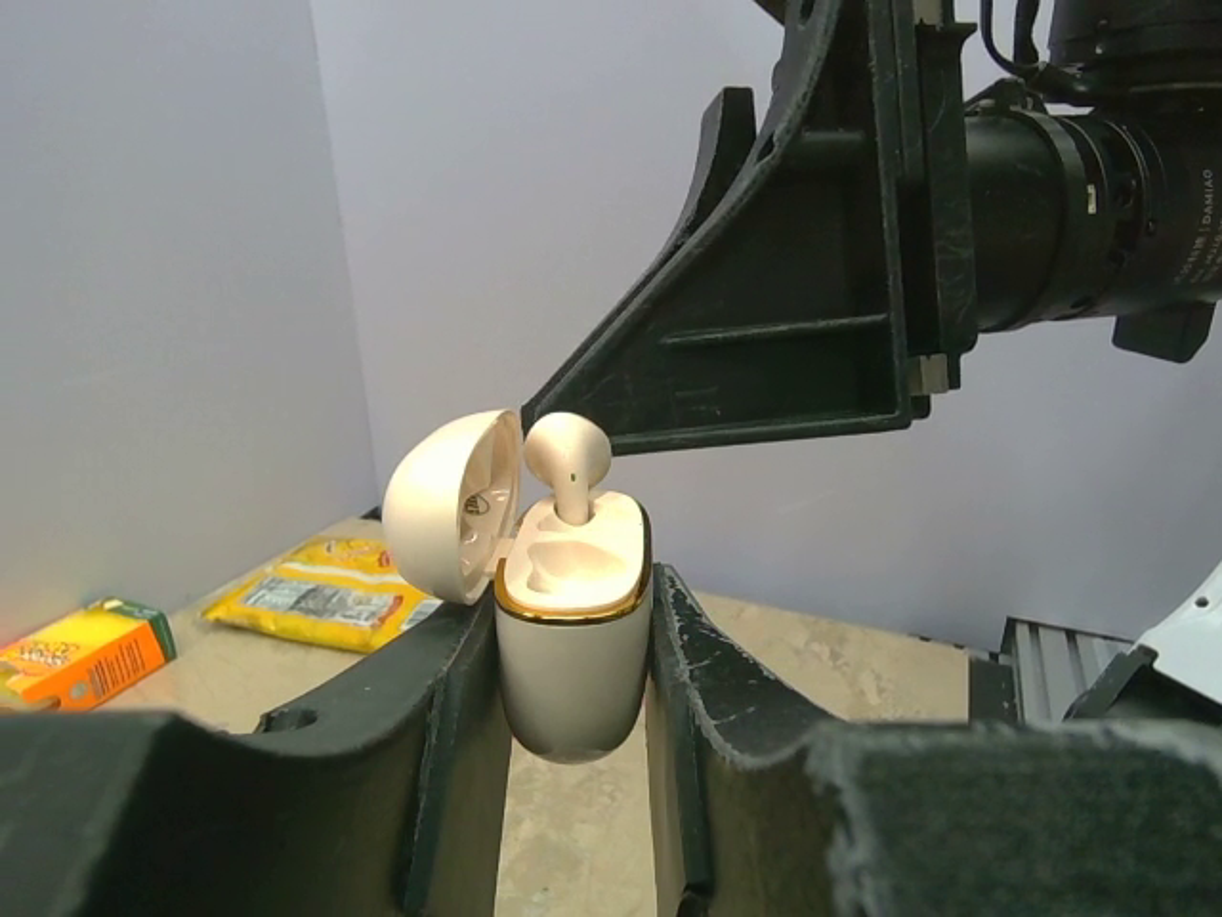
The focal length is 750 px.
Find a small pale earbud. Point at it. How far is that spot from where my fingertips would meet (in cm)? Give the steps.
Where the fingertips would meet: at (582, 587), depth ≈ 14.8 cm
Small pale earbud: at (566, 447), depth ≈ 13.3 cm
Forward = object depth - fingertip depth = 13.3 - 14.8 = -1.5 cm
Right of the fingertips ≈ -0.2 cm
Down from the fingertips ≈ -2.7 cm
Total distance = √(forward² + right² + down²) = √((-1.5)² + (-0.2)² + (-2.7)²) = 3.1 cm
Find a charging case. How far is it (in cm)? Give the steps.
Position in the image: (569, 583)
Opposite edges: (442, 429), (639, 708)
Size in the image = √((639 - 442)² + (708 - 429)²) = 342 px
Real size ≈ 5.2 cm
Distance = focal length · real size / size in the image = 750 · 5.2 / 342 = 11.4 cm
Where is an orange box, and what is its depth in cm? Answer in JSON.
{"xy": [73, 663], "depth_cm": 56.0}
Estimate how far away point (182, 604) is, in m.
0.72
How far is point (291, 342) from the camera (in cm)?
79.9
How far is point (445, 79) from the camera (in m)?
0.73
